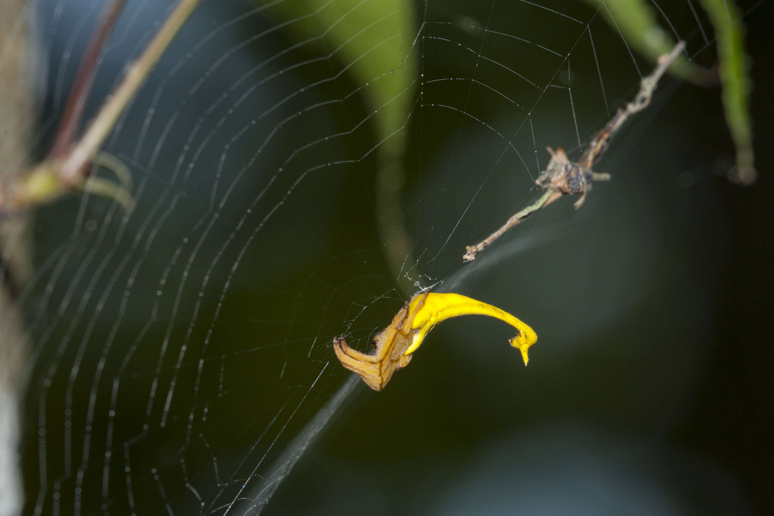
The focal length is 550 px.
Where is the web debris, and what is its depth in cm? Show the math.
Location: (581, 169)
Edge pixels: (470, 261), (683, 41)
Size in pixels = √((683 - 470)² + (261 - 41)²) = 306 px
Actual size ≈ 5.0 cm
Depth = focal length × actual size / size in pixels = 550 × 5.0 / 306 = 9.0 cm
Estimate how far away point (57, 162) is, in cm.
7.7
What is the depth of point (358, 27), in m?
0.098
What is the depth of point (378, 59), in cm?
10.0
